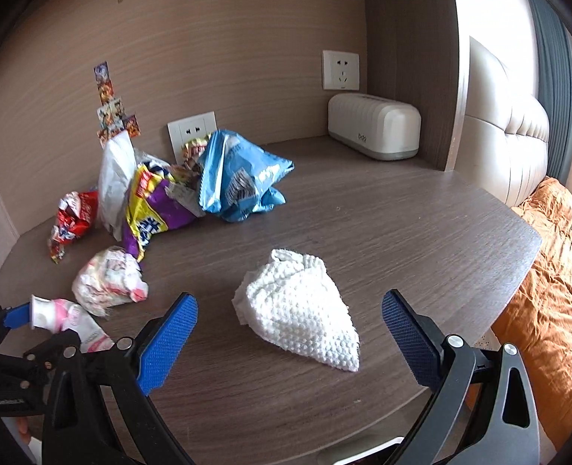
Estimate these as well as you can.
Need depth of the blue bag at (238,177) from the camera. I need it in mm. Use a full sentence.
The depth of the blue bag at (238,177) is 180 millimeters.
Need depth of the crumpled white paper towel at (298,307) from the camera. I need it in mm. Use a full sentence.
The depth of the crumpled white paper towel at (298,307) is 117 millimeters.
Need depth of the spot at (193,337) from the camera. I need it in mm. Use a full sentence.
The depth of the spot at (193,337) is 130 millimeters.
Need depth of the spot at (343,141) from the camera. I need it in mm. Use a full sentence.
The depth of the spot at (343,141) is 391 millimeters.
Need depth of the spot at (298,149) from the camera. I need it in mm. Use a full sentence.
The depth of the spot at (298,149) is 382 millimeters.
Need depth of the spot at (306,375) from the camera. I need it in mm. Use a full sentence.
The depth of the spot at (306,375) is 110 millimeters.
